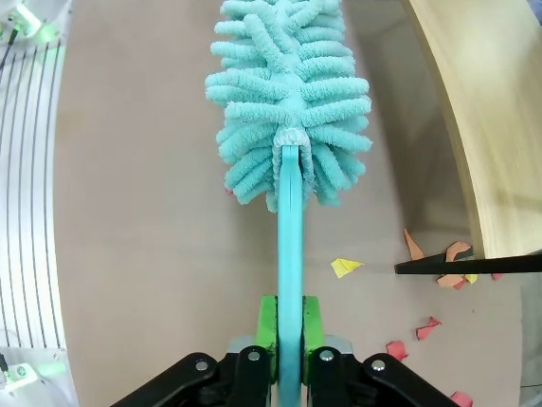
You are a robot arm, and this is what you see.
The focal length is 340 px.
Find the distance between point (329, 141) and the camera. I'd say 12.9 centimetres.
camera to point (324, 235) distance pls Around 37.3 centimetres.
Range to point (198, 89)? Maybe 39.3 centimetres.
